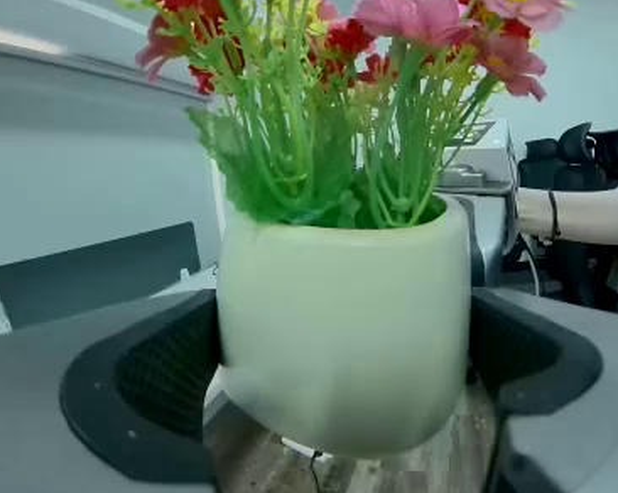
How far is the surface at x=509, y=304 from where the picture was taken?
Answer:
About 6.7cm.
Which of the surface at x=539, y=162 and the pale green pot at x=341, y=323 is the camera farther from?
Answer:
The surface at x=539, y=162.
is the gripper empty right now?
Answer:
No, it's holding something.
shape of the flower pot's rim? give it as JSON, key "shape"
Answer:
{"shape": "round"}
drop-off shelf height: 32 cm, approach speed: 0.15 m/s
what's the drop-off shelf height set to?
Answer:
32 cm
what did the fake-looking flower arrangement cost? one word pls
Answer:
Unknown
